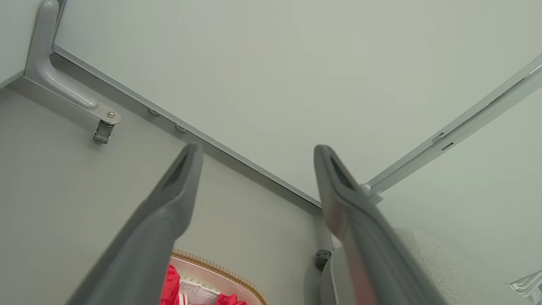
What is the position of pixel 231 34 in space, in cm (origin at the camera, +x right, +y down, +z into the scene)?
(-8.8, -26.8, 61.0)

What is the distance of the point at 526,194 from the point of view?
0.958m

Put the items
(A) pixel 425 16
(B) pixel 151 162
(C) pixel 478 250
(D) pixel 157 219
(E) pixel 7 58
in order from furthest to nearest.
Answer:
(C) pixel 478 250, (B) pixel 151 162, (A) pixel 425 16, (E) pixel 7 58, (D) pixel 157 219

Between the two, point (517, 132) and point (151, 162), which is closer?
point (151, 162)

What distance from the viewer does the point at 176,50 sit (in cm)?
62.6

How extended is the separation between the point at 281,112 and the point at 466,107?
1.602ft

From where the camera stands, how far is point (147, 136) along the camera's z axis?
2.421 ft

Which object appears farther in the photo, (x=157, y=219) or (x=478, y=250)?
(x=478, y=250)

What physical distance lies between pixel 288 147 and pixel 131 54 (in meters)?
0.485

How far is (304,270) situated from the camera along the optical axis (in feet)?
2.709

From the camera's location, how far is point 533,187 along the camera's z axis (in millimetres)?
938

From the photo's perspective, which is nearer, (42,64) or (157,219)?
(157,219)

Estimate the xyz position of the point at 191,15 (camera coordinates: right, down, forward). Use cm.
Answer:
(-17.4, -30.2, 57.9)

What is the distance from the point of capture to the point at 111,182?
23.19 inches

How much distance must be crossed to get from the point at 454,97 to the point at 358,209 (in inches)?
31.77

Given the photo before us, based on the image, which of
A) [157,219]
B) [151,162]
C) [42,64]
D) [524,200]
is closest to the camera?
[157,219]

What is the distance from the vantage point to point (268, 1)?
0.570 meters

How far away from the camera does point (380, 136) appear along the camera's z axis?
80.1 cm

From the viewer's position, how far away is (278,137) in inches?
31.29

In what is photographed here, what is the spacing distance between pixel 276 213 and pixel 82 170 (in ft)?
1.850

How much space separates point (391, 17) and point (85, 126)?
0.746 m

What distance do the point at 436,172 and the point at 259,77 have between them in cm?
63.0

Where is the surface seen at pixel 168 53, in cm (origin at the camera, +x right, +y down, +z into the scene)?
(-24.5, -23.7, 63.1)
